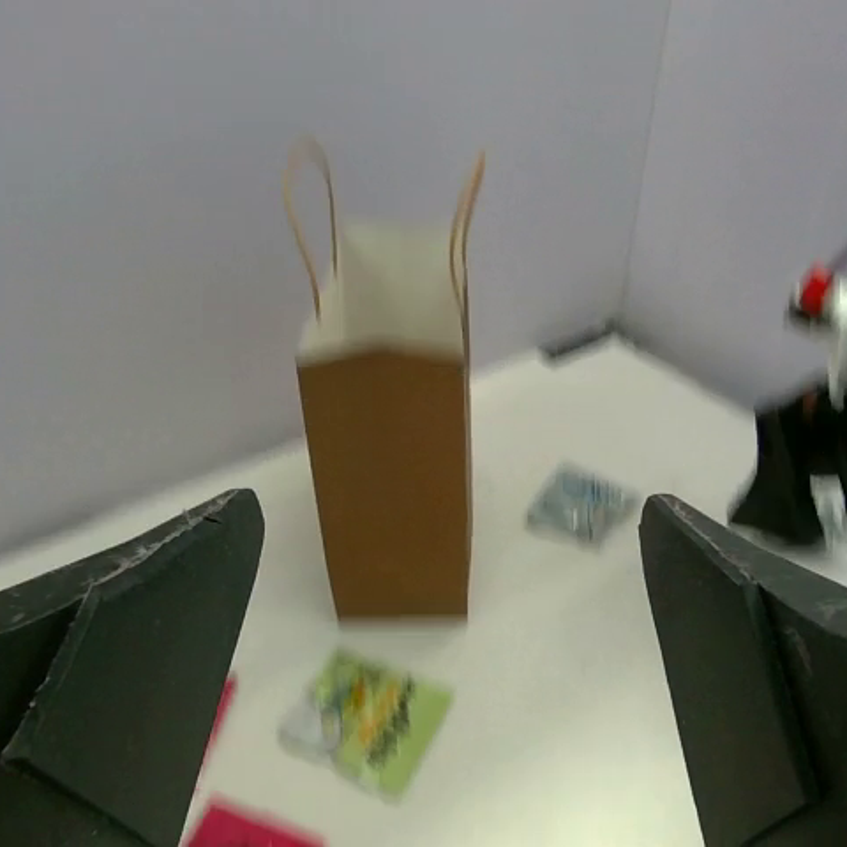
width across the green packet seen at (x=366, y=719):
0.101 metres
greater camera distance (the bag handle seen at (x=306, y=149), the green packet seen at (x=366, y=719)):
The bag handle
